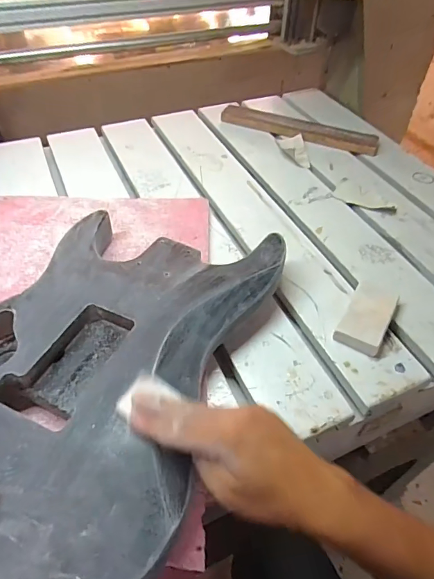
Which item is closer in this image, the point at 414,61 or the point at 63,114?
the point at 63,114

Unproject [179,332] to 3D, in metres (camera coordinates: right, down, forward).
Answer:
(-0.037, 0.043, 0.421)

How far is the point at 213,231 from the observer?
23.89 inches

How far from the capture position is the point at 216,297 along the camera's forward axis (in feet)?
1.48

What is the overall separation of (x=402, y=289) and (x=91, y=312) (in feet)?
1.25

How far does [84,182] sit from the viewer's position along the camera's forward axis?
27.01 inches

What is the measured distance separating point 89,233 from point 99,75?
0.57 meters

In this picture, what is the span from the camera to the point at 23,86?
33.69 inches

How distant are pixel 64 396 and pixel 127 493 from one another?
4.73 inches

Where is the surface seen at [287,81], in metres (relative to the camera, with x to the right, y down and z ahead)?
(0.188, -0.554, 1.109)

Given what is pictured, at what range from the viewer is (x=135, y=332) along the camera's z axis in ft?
1.36

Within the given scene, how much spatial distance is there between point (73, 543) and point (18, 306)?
0.785ft

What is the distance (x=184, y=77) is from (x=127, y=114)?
0.526 ft

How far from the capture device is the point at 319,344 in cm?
48.3

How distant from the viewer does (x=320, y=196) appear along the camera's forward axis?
2.201ft

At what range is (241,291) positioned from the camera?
46.0cm

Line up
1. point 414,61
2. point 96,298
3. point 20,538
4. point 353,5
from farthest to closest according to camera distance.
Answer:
point 414,61, point 353,5, point 96,298, point 20,538

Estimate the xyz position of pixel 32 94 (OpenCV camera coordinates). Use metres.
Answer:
(-0.386, -0.408, 0.873)

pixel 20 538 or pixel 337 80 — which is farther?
pixel 337 80

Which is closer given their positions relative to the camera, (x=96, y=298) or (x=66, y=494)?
(x=66, y=494)

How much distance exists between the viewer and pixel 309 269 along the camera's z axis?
22.18 inches

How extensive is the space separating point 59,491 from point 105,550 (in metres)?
0.06

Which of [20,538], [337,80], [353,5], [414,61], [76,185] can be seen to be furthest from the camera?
[414,61]
